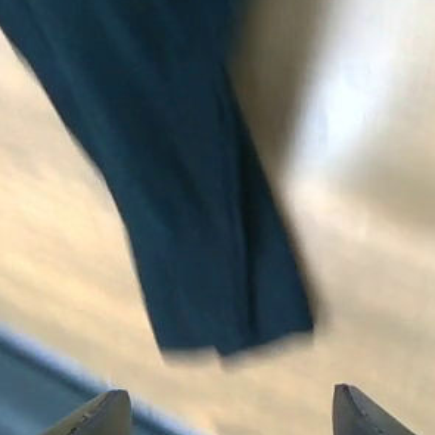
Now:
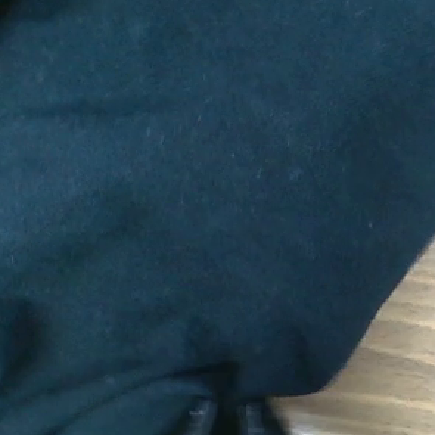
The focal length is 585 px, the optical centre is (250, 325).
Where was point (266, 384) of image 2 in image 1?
moved
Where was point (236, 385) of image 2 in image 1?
moved
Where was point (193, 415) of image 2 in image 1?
on the gripper
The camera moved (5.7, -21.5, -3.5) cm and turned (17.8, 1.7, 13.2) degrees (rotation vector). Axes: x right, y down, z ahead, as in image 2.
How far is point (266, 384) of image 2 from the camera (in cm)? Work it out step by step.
In image 1: it moved, so can't triangulate
Depth by eye ≈ 14.9 cm
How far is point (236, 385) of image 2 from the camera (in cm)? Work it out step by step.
In image 1: it moved, so can't triangulate
Depth by eye ≈ 15.0 cm
